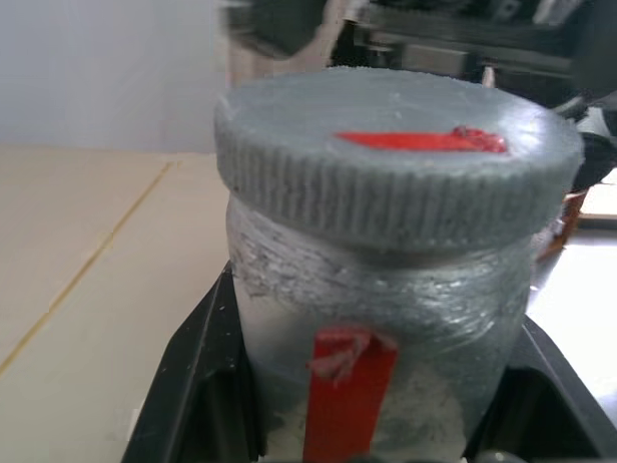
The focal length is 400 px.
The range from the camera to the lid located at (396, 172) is 0.050 metres.
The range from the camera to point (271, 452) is 0.066 metres.
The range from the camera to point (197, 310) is 0.069 metres.
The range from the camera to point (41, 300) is 0.317 metres.
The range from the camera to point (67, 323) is 0.299 metres.
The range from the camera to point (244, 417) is 0.062 metres.
